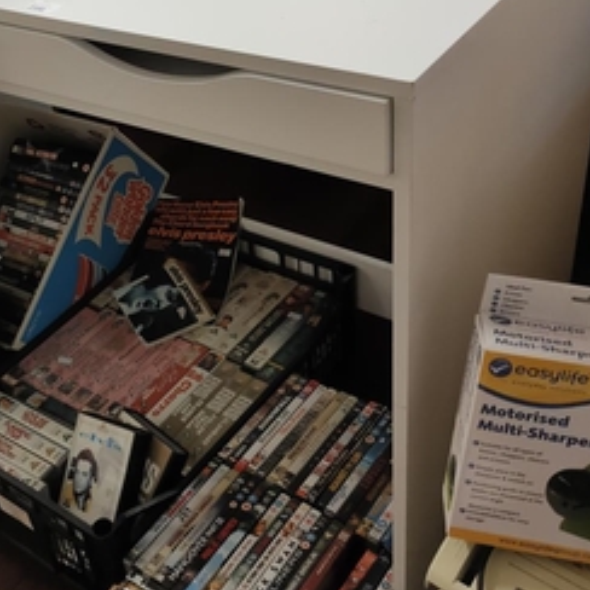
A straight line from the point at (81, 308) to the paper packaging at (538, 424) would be 1.0 metres long.
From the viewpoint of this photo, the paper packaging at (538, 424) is 1.4 metres away.
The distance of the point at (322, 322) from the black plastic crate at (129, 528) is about 0.5 metres.
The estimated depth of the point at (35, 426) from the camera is 2.0 metres.
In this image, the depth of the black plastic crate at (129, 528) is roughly 1.8 metres.
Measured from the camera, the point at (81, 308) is 2.2 metres away.
